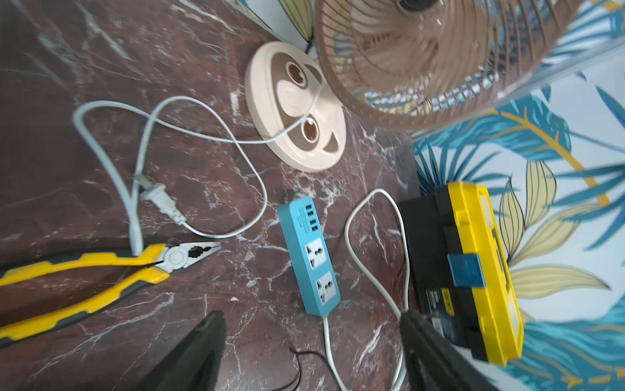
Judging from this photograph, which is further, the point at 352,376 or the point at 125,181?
the point at 352,376

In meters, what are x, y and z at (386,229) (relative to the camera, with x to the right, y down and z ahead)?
(0.181, 0.078, 0.532)

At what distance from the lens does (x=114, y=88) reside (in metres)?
0.221

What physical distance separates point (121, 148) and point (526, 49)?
1.261ft

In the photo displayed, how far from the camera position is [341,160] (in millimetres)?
463

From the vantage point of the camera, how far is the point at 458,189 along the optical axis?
479 millimetres

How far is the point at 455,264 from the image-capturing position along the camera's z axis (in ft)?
1.582

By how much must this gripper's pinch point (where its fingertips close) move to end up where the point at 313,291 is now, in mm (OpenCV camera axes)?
(3, 75, 209)

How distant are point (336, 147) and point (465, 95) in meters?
0.232

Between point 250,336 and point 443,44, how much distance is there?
1.215ft

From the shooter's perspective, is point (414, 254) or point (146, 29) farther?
point (414, 254)

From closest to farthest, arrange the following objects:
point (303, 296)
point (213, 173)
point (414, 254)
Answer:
point (213, 173), point (303, 296), point (414, 254)

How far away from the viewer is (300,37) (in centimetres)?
44.4

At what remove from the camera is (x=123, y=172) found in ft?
0.698

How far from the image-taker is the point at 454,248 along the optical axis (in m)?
0.484

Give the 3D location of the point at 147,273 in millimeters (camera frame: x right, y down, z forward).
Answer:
(-147, 66, 195)

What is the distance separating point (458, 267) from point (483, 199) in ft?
0.521

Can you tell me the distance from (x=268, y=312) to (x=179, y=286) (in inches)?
4.49

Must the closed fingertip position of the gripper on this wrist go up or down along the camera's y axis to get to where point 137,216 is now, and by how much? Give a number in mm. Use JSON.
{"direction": "up", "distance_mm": 31}

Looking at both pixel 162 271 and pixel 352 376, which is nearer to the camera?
pixel 162 271

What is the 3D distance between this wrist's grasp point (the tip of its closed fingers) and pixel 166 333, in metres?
0.196

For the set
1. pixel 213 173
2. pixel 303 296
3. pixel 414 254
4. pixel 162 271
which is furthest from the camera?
pixel 414 254

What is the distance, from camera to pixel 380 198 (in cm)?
54.4

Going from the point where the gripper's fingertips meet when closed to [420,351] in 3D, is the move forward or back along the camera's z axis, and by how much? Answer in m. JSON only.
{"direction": "back", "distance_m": 0.017}

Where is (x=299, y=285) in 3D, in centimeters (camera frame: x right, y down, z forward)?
(-1.9, 12.5, 32.2)

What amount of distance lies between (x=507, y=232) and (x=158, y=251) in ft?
2.628

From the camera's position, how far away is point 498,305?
1.444 feet
